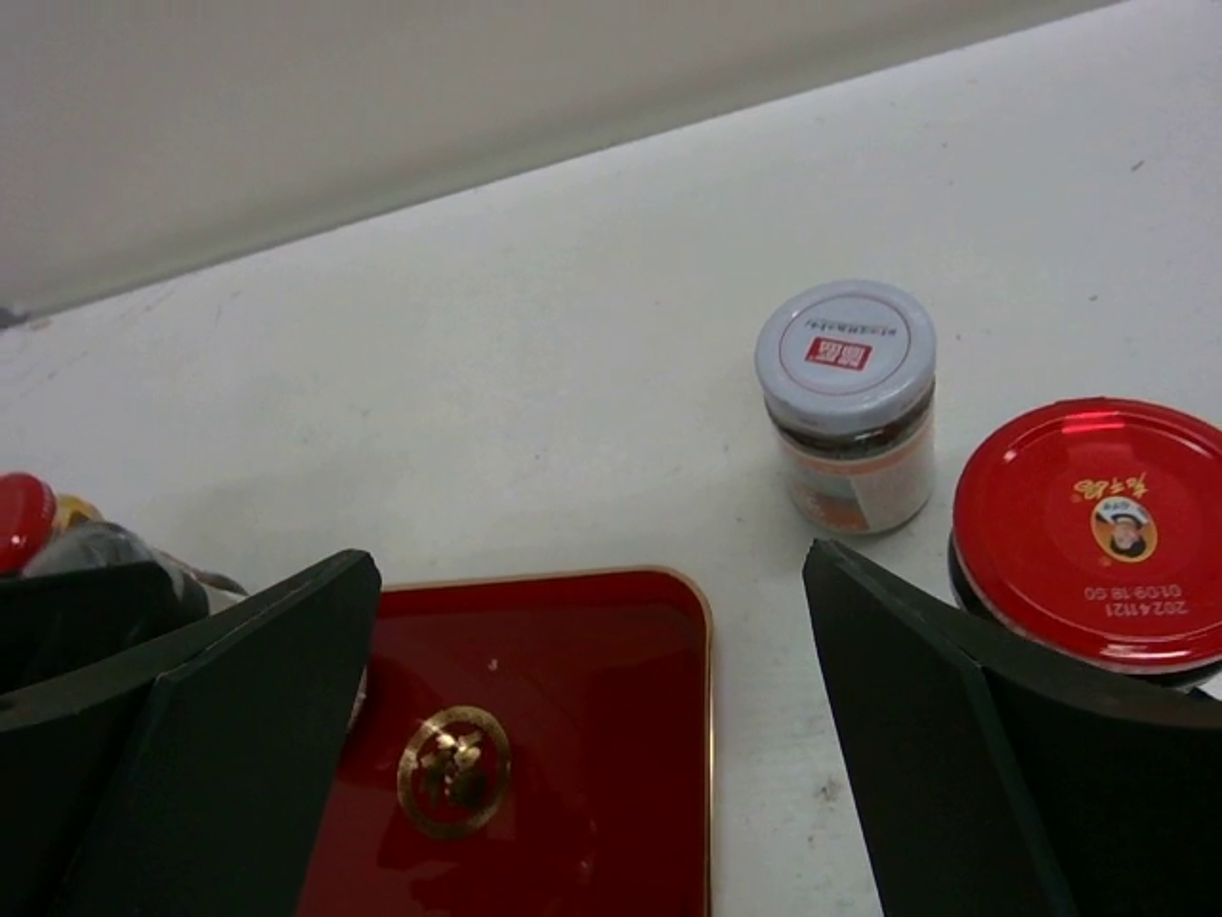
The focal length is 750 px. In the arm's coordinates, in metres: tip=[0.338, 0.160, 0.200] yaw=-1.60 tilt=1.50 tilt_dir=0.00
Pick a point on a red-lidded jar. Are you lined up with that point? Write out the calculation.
Red-lidded jar: pixel (1089, 505)
Where the gripper would land, going straight down: (765, 771)
Gap right in the image ≈ 0.102 m
Gap up in the image ≈ 0.019 m
Image right, in the arm's axes = (cos(yaw), sin(yaw)) = (cos(-1.60), sin(-1.60)) = (-0.029, -1.000)
Image up, in the arm's axes = (-sin(yaw), cos(yaw)) = (1.000, -0.029)
Move = gap right * image right + gap up * image up = 0.102 * (-0.029, -1.000) + 0.019 * (1.000, -0.029) = (0.016, -0.103) m
Goal = tip + move = (0.338, 0.160) + (0.016, -0.103) = (0.354, 0.057) m
Length of the move = sqrt(0.016^2 + (-0.103)^2) = 0.104 m
Lined up (within 0.02 m)? 0.104 >= 0.02, so no
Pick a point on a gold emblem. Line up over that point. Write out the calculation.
Gold emblem: pixel (455, 759)
Where the gripper would land, going straight down: (765, 771)
Gap right in the image ≈ -0.134 m
Gap up in the image ≈ 0.015 m
Image right, in the arm's axes = (cos(yaw), sin(yaw)) = (cos(-1.60), sin(-1.60)) = (-0.029, -1.000)
Image up, in the arm's axes = (-sin(yaw), cos(yaw)) = (1.000, -0.029)
Move = gap right * image right + gap up * image up = -0.134 * (-0.029, -1.000) + 0.015 * (1.000, -0.029) = (0.019, 0.134) m
Goal = tip + move = (0.338, 0.160) + (0.019, 0.134) = (0.357, 0.294) m
Length of the move = sqrt(0.019^2 + 0.134^2) = 0.135 m
Lined up already (within 0.02 m)? 0.135 >= 0.02, so no
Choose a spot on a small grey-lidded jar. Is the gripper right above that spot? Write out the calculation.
Small grey-lidded jar: pixel (846, 354)
Where the gripper would land, going straight down: (765, 771)
Gap right in the image ≈ 0.061 m
Gap up in the image ≈ 0.111 m
Image right, in the arm's axes = (cos(yaw), sin(yaw)) = (cos(-1.60), sin(-1.60)) = (-0.029, -1.000)
Image up, in the arm's axes = (-sin(yaw), cos(yaw)) = (1.000, -0.029)
Move = gap right * image right + gap up * image up = 0.061 * (-0.029, -1.000) + 0.111 * (1.000, -0.029) = (0.109, -0.064) m
Goal = tip + move = (0.338, 0.160) + (0.109, -0.064) = (0.447, 0.096) m
Length of the move = sqrt(0.109^2 + (-0.064)^2) = 0.126 m
Lined up (within 0.02 m)? 0.126 >= 0.02, so no
